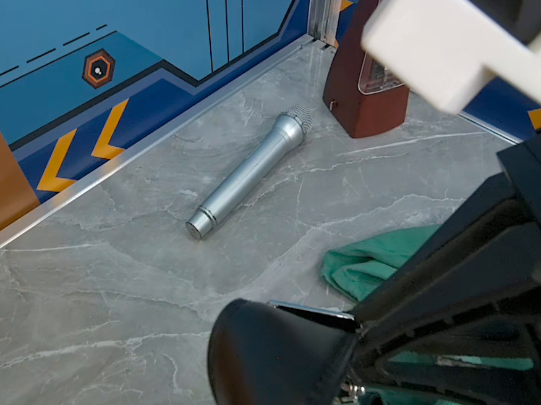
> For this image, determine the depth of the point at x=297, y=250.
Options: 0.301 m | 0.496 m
0.496 m
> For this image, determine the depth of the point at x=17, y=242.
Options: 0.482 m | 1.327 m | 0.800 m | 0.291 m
0.482 m
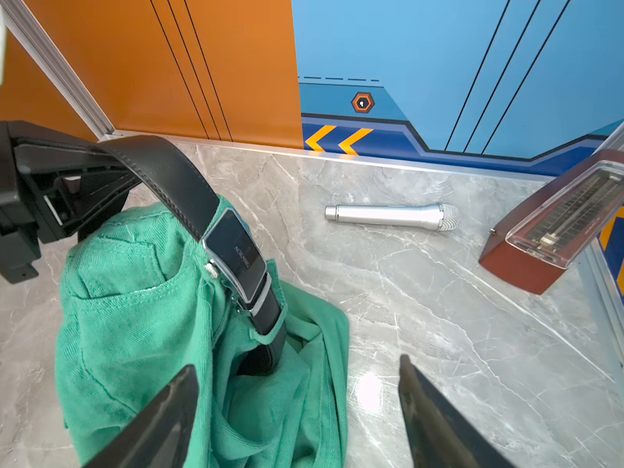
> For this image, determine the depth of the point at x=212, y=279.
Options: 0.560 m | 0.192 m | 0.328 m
0.192 m
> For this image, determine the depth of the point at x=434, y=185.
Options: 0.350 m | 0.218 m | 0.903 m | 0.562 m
0.562 m
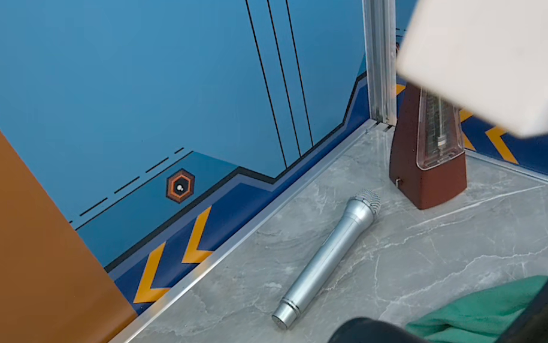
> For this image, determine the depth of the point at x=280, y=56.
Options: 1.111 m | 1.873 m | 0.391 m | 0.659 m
0.659 m
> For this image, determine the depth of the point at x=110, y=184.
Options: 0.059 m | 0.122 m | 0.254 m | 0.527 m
0.527 m
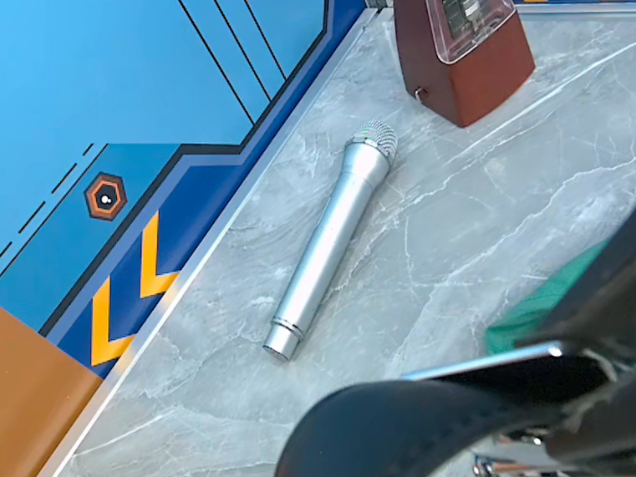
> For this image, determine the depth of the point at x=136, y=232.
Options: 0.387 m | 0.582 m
0.582 m
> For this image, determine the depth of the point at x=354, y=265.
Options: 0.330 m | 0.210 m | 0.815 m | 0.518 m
0.518 m
